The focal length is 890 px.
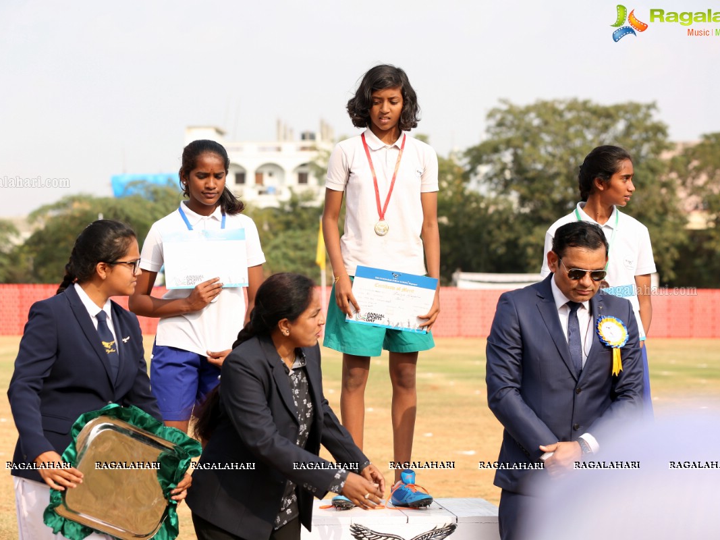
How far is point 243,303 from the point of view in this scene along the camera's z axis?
15.6 ft

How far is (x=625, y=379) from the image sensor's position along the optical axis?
3.76 metres

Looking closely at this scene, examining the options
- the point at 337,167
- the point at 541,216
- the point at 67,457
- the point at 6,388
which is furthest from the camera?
the point at 541,216

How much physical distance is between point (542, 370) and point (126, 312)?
1.76m

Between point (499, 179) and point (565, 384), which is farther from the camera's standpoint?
point (499, 179)

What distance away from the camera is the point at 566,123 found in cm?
4176

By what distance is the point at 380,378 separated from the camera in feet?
56.0

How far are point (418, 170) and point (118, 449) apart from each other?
2.25 metres

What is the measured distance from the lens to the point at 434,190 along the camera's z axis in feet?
15.8

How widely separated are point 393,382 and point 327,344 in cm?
41

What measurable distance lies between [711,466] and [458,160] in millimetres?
46569

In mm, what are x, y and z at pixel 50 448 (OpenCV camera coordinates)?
(-1102, 635, 3162)

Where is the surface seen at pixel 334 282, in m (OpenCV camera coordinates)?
(-0.13, 0.06, 4.56)

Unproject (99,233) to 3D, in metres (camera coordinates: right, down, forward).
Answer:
(-1.03, -0.14, 3.52)

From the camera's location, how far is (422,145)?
4837 millimetres

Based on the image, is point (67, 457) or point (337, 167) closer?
point (67, 457)

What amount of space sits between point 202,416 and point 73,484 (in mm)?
595

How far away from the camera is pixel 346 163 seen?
4.72 metres

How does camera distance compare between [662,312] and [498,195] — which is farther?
[498,195]

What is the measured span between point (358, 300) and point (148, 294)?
3.78ft

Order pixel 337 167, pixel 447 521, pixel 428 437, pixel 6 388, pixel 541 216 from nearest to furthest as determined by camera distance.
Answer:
pixel 447 521, pixel 337 167, pixel 428 437, pixel 6 388, pixel 541 216

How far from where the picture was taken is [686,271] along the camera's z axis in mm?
43735

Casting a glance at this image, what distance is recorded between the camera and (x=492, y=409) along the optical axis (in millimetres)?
3774
